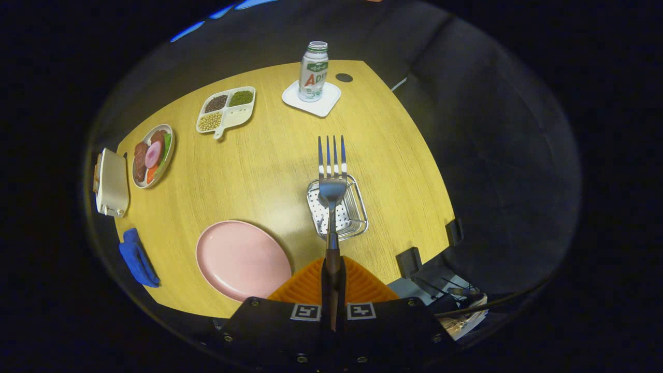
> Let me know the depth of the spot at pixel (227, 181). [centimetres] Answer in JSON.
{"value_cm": 29}
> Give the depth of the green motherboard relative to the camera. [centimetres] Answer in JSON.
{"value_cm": null}
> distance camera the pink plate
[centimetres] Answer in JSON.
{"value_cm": 26}
